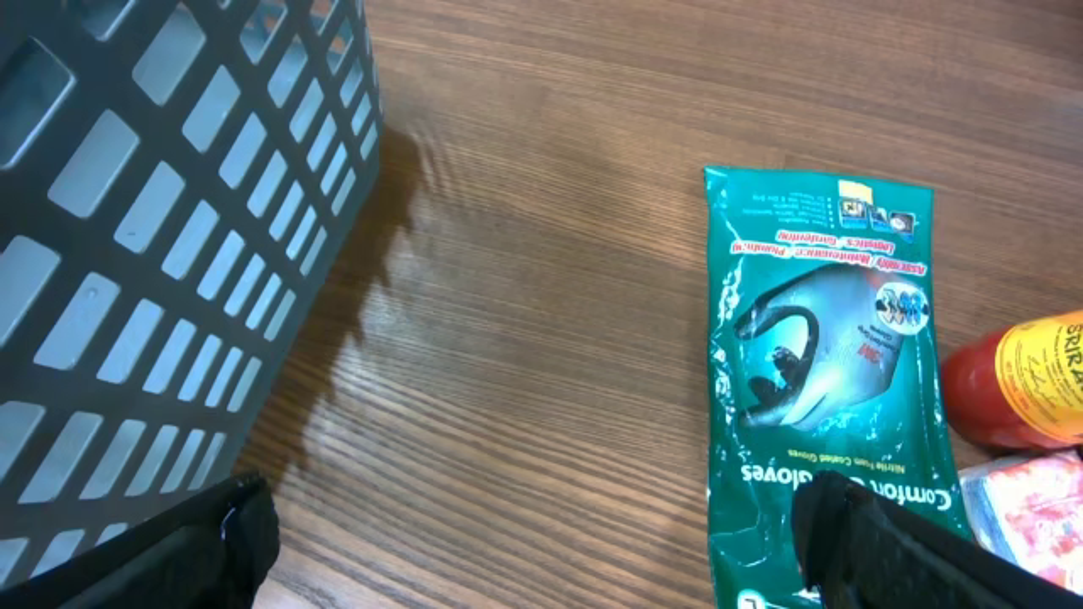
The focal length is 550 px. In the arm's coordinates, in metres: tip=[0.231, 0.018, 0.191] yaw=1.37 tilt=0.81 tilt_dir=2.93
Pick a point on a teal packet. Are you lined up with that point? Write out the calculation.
Teal packet: pixel (824, 383)
Where the gripper would land if lowered straight down: (535, 506)
Error right in the picture ≈ 0.156 m
Error up in the picture ≈ 0.063 m
Picture right, in the arm's axes = (cos(yaw), sin(yaw)) = (cos(1.37), sin(1.37)) = (0.199, 0.980)
Picture up, in the arm's axes = (-sin(yaw), cos(yaw)) = (-0.980, 0.199)
Move = error right · picture right + error up · picture up = 0.156 · (0.199, 0.980) + 0.063 · (-0.980, 0.199) = (-0.031, 0.165) m
New position = tip + move = (0.231, 0.018) + (-0.031, 0.165) = (0.200, 0.183) m
Distance to move = √((-0.031)² + 0.165²) = 0.168 m
Lined up (within 0.02 m)? 0.168 ≥ 0.02, so no
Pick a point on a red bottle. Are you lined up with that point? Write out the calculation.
Red bottle: pixel (1012, 374)
Where the gripper would land if lowered straight down: (535, 506)
Error right in the picture ≈ 0.230 m
Error up in the picture ≈ 0.060 m
Picture right, in the arm's axes = (cos(yaw), sin(yaw)) = (cos(1.37), sin(1.37)) = (0.199, 0.980)
Picture up, in the arm's axes = (-sin(yaw), cos(yaw)) = (-0.980, 0.199)
Move = error right · picture right + error up · picture up = 0.230 · (0.199, 0.980) + 0.060 · (-0.980, 0.199) = (-0.013, 0.237) m
New position = tip + move = (0.231, 0.018) + (-0.013, 0.237) = (0.218, 0.255) m
Distance to move = √((-0.013)² + 0.237²) = 0.237 m
Lined up (within 0.02 m)? 0.237 ≥ 0.02, so no
